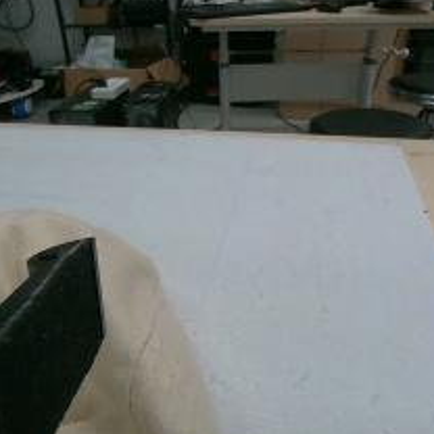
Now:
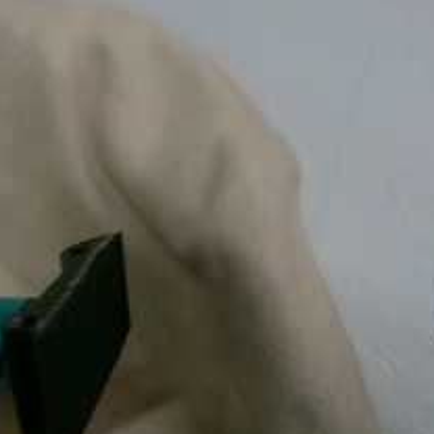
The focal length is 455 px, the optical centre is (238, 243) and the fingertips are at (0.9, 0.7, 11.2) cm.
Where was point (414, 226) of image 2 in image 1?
[269, 297]
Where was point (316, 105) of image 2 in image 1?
[194, 244]
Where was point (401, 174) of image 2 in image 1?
[259, 269]
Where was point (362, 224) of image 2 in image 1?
[230, 305]
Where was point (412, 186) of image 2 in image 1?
[267, 274]
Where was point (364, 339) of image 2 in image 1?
[233, 372]
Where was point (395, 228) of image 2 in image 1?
[255, 302]
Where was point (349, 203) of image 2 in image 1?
[220, 295]
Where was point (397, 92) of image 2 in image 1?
[254, 222]
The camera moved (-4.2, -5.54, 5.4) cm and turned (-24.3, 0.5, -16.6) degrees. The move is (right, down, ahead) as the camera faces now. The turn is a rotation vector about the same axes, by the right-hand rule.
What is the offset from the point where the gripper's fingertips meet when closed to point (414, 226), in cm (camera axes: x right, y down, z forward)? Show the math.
Match in image 1: (269, 297)
Lens distortion: small
Corrected for the turn = (269, 297) rotated by (24.3, -0.5, 16.6) degrees = (278, 109)
Parallax in x = 278 - 414 = -136 px
Pixels from centre = 278 - 238 = 40 px
Depth = (focal length * move right - pixels from centre * move ahead) / parallax = (455 * (-4.2) - 40 * 5.4) / (-136) = (-1911 - 216) / (-136) = -2127 / (-136) = 15.6 cm
Right of the camera = (x - centre x) * depth / focal length = (414 - 238) * 15.6 / 455 = 6.0 cm
Down from the camera = (y - centre y) * depth / focal length = (226 - 243) * 15.6 / 455 = -0.6 cm
Offset = (right, down, depth) - fingertips = (6.0, -0.6, 15.6) - (0.9, 0.7, 11.2) = (5.1, -1.3, 4.4) cm
Is that point where the fingertips would close? no
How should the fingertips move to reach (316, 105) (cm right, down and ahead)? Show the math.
Match in image 1: (194, 244)
Lens distortion: small
Corrected for the turn = (194, 244) rotated by (24.3, -0.5, 16.6) degrees = (217, 26)
Parallax in x = 217 - 316 = -99 px
Pixels from centre = 217 - 238 = -21 px
Depth = (focal length * move right - pixels from centre * move ahead) / parallax = (455 * (-4.2) - (-21) * 5.4) / (-99) = (-1911 - (-113.4)) / (-99) = -1797.6 / (-99) = 18.2 cm
Right of the camera = (x - centre x) * depth / focal length = (316 - 238) * 18.2 / 455 = 3.1 cm
Down from the camera = (y - centre y) * depth / focal length = (105 - 243) * 18.2 / 455 = -5.5 cm
Offset = (right, down, depth) - fingertips = (3.1, -5.5, 18.2) - (0.9, 0.7, 11.2) = (2.2, -6.2, 7.0) cm
Is that point where the fingertips would close? no
